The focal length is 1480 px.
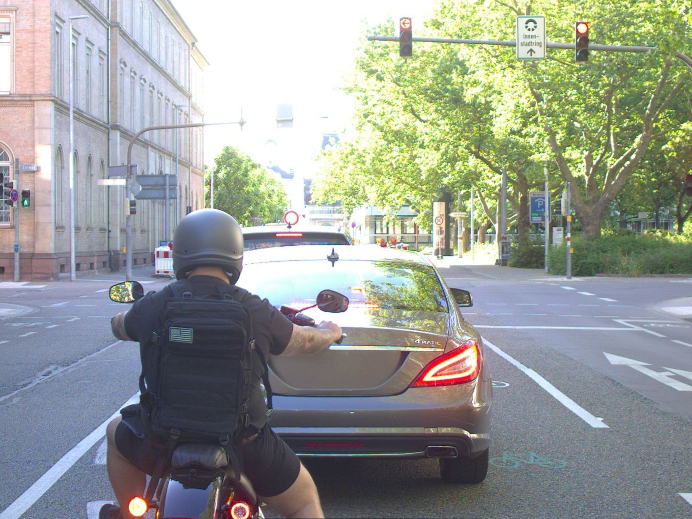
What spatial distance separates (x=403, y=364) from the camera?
8006mm

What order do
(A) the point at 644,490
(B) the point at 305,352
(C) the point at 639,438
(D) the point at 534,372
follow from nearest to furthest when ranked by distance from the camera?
(B) the point at 305,352, (A) the point at 644,490, (C) the point at 639,438, (D) the point at 534,372

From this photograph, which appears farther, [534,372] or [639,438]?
[534,372]

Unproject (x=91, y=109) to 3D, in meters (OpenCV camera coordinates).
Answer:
(-9.06, -5.29, 52.66)

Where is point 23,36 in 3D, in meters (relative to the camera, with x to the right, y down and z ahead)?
(-10.57, -7.25, 48.54)

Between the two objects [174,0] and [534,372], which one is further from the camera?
[174,0]

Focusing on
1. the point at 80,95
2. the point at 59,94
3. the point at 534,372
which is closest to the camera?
the point at 534,372

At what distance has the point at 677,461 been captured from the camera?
1012cm

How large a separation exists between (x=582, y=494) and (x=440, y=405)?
54.9 inches

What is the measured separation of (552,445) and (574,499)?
217 cm

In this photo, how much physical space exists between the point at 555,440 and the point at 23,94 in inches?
1555

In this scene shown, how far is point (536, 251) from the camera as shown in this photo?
71436mm

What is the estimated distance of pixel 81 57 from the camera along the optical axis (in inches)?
2029

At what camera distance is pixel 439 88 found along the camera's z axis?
70.8 metres

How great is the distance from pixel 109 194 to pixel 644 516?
50.4m

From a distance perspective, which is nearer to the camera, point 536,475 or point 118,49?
point 536,475

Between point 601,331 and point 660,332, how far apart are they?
1.00 metres

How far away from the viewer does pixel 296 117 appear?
51806 mm

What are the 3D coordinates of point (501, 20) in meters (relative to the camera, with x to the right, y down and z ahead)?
(5.58, -8.52, 53.25)

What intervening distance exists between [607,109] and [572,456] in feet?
138

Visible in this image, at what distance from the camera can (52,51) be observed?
48161 millimetres

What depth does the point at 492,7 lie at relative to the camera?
52.8m

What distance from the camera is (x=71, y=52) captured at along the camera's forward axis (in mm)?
50555
